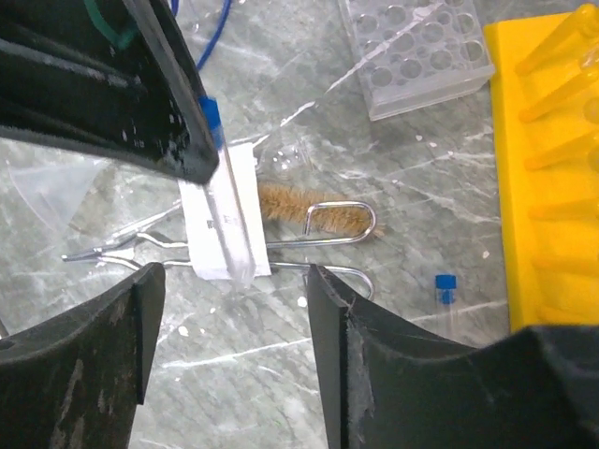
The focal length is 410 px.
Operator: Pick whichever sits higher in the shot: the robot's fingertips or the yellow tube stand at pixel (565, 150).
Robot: the yellow tube stand at pixel (565, 150)
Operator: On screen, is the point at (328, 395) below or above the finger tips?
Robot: below
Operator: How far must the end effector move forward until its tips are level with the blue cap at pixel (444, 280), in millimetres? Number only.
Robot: 67
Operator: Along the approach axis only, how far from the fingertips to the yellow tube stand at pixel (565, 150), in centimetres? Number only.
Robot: 12.2
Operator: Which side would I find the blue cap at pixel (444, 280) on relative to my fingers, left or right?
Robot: right
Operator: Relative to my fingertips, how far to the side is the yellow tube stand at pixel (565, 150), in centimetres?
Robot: 20.8 to the right
